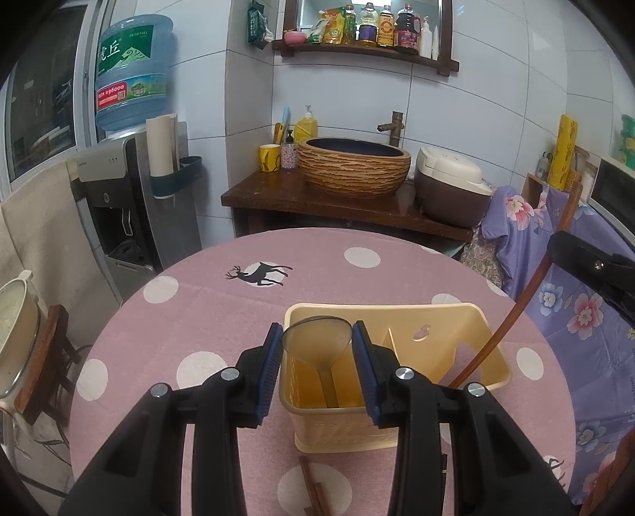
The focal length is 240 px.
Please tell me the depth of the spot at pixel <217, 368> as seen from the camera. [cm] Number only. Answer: 26.1
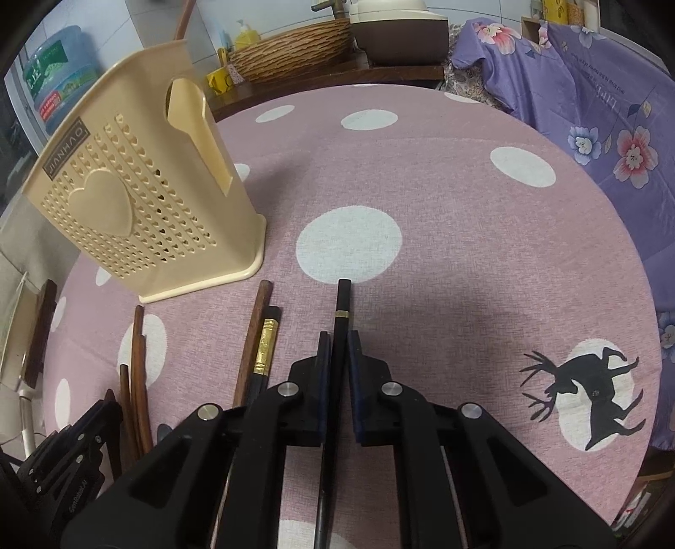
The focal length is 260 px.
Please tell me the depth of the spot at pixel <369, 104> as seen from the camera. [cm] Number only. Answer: 31.2
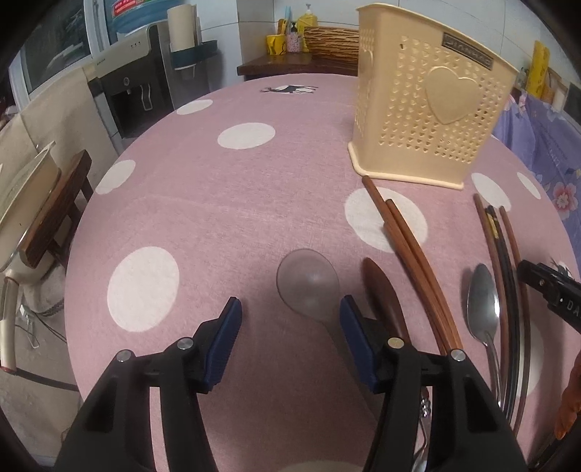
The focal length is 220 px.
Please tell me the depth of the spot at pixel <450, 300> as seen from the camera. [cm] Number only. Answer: 12.1
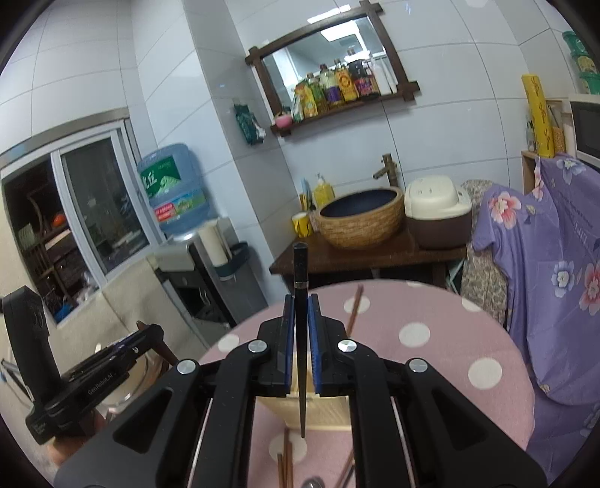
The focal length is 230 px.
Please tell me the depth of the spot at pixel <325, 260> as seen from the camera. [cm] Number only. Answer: 88.6
